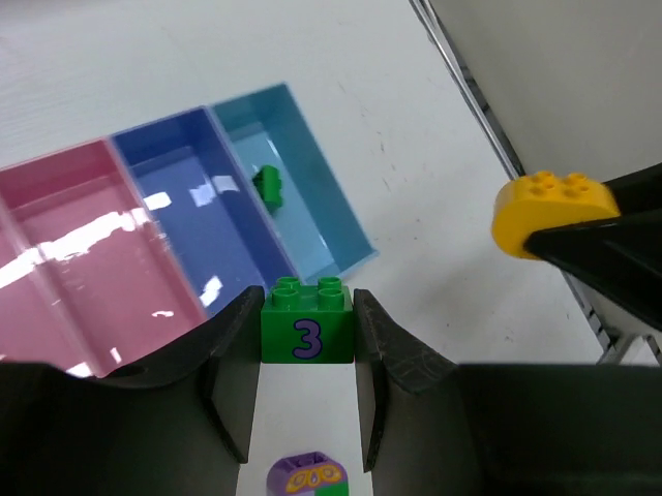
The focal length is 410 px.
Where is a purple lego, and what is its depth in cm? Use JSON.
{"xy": [311, 474], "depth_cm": 33.5}
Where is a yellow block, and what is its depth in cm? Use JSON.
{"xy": [539, 202], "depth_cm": 21.2}
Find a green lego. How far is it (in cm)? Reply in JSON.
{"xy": [306, 319], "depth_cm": 13.4}
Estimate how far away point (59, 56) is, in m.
0.33
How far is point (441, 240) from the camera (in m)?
0.48
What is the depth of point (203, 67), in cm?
38.7
